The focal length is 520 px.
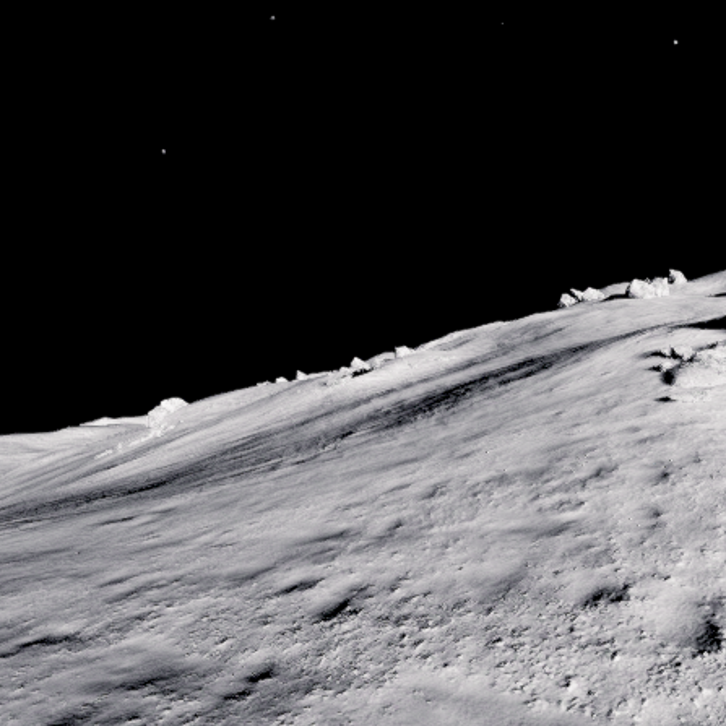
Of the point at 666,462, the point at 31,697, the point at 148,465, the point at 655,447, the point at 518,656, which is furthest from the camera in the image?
the point at 148,465

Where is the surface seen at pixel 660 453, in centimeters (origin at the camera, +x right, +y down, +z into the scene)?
(550, 173, 967)

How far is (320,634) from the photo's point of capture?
20.4ft

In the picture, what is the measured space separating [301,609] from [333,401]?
37222 millimetres

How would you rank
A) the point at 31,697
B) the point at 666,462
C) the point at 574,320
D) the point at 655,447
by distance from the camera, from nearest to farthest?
the point at 31,697
the point at 666,462
the point at 655,447
the point at 574,320

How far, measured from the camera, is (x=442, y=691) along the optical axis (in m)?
4.88

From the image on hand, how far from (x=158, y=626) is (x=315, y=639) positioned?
2603mm

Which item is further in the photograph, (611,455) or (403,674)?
(611,455)

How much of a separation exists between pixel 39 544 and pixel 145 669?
1042 centimetres

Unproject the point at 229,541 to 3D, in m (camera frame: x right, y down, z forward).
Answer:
(-2.75, 3.71, 10.52)

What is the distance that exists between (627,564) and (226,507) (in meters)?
9.98

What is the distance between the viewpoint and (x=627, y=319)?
1864 inches

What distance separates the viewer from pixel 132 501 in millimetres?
20223

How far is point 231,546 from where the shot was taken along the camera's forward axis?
10154 mm

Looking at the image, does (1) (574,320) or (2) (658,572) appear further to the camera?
(1) (574,320)

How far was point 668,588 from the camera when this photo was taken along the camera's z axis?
573cm

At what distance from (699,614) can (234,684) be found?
4.89m

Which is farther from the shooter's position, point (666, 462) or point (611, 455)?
point (611, 455)

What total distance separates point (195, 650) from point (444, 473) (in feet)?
21.6

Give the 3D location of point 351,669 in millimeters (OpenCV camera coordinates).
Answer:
(-126, 3300, 5436)

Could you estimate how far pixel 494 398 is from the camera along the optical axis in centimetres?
1886

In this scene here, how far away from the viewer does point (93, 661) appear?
648 centimetres

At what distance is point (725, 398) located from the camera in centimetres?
1243
